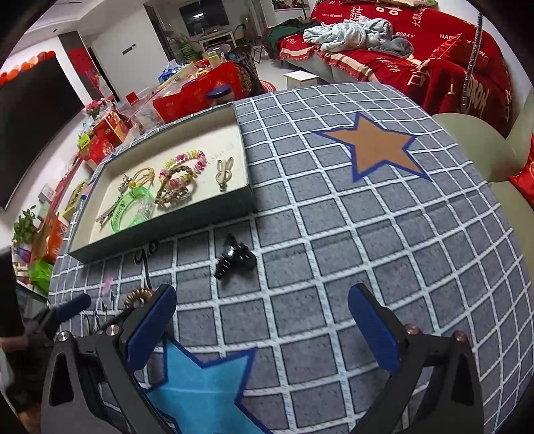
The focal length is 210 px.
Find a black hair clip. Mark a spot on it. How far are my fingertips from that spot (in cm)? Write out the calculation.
Where the fingertips would meet: pixel (263, 284), depth ≈ 12.9 cm
Black hair clip: pixel (236, 255), depth ≈ 16.4 cm
Ahead = object depth − fingertip depth = 16.4 − 12.9 = 3.5 cm
Right of the fingertips ≈ -2.1 cm
Down from the fingertips ≈ -1.5 cm
Distance = √(ahead² + right² + down²) = √(3.5² + (-2.1)² + (-1.5)²) = 4.3 cm
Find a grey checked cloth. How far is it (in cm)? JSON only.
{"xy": [436, 252], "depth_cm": 13.5}
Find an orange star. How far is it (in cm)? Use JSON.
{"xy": [375, 147], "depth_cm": 21.7}
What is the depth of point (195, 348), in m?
0.144
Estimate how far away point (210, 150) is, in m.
0.277
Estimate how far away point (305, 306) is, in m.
0.146
